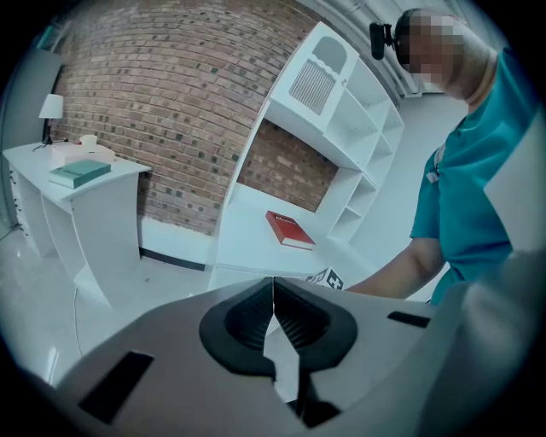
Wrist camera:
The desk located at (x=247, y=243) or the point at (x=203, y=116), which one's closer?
desk located at (x=247, y=243)
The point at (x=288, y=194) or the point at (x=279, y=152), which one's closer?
point at (x=279, y=152)
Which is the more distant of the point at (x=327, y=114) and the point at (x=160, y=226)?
point at (x=160, y=226)
